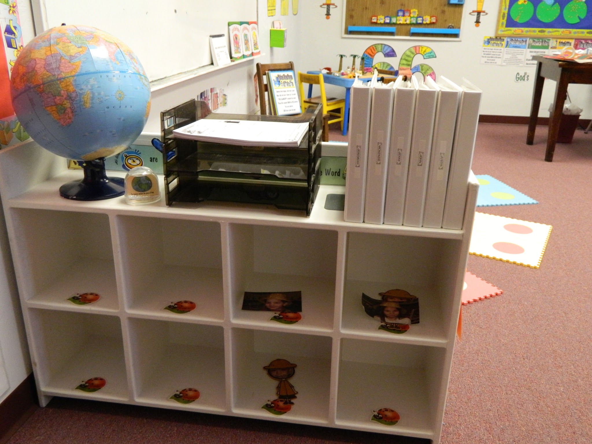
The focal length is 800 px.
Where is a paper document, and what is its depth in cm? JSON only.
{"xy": [244, 132], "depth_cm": 169.3}
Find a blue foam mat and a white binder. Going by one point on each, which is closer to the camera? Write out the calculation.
Blue foam mat: pixel (499, 193), depth: about 359.2 cm
White binder: pixel (461, 156), depth: about 158.8 cm
Comparison: 158.8 < 359.2
Closer: white binder
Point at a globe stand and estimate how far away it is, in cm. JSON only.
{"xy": [93, 184], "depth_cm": 174.7}
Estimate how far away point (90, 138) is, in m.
1.612
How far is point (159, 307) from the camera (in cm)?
181.1
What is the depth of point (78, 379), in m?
1.924
